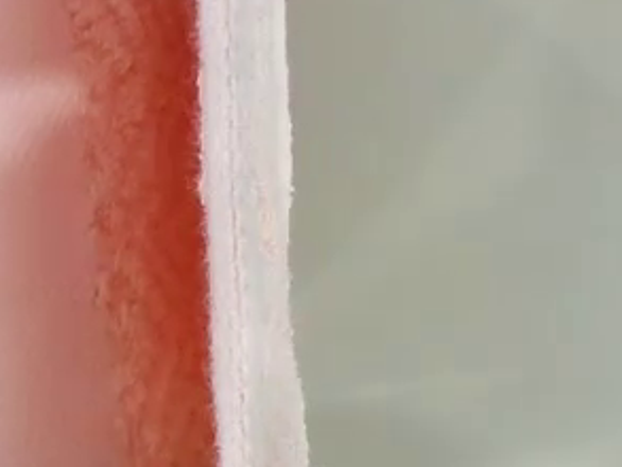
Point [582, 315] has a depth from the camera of 48.2 cm.
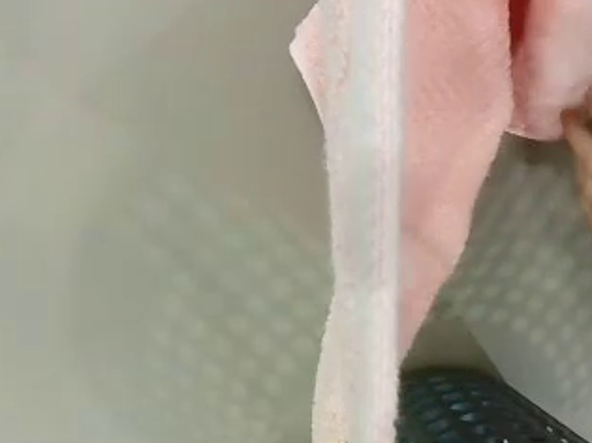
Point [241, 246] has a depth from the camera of 47.8 cm.
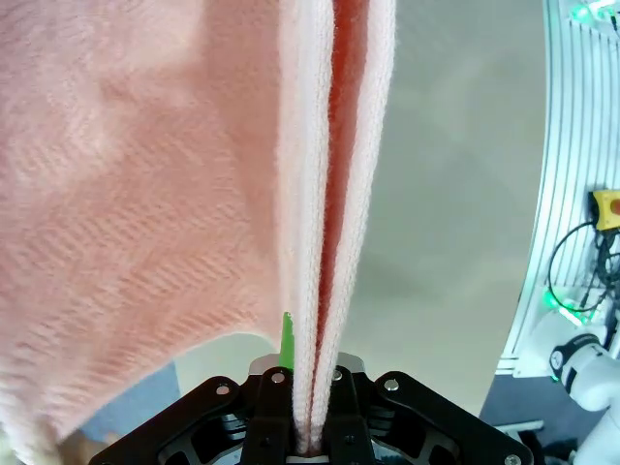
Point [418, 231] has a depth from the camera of 49.5 cm.
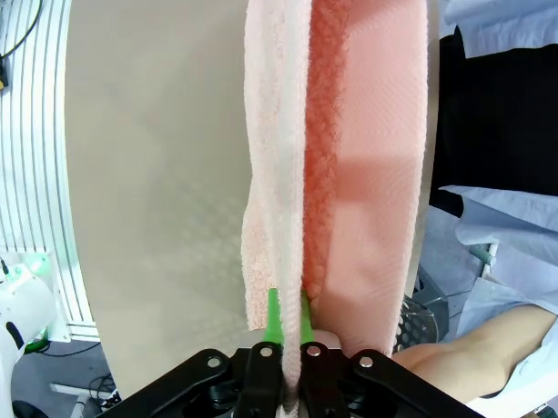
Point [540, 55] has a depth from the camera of 30.0 cm.
